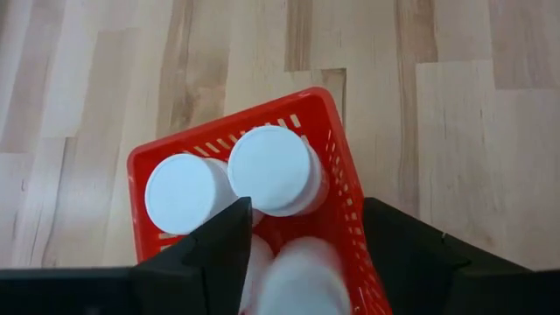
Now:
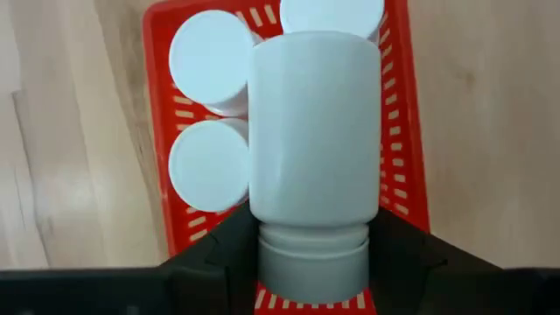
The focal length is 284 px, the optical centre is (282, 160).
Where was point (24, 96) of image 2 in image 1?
[74, 141]
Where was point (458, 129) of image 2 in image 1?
hidden
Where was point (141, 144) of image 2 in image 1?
hidden
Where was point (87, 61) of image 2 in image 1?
[137, 126]
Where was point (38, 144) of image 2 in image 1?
[70, 185]
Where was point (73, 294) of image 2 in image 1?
on the gripper
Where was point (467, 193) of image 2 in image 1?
out of view
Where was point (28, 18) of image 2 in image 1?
[102, 79]
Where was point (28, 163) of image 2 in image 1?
[56, 200]
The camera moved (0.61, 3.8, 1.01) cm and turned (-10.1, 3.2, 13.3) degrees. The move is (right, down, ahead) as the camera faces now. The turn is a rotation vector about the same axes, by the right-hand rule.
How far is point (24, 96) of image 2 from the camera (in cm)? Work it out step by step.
In image 1: (74, 141)
Lens distortion: small
Corrected for the turn = (74, 141) rotated by (10.1, -3.2, -13.3) degrees = (41, 142)
Shift in y = 142 − 96 = 46 px
Pixels from centre = 142 − 160 = -18 px
Depth = (focal length × move down − pixels from centre × move ahead) / shift = (284 × 3.8 − (-18) × 1.01) / 46 = (1079.2 − (-18.18)) / 46 = 1097.38 / 46 = 23.9 cm
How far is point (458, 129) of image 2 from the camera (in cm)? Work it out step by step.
In image 1: hidden, so can't triangulate
Depth by eye ≈ 17.3 cm
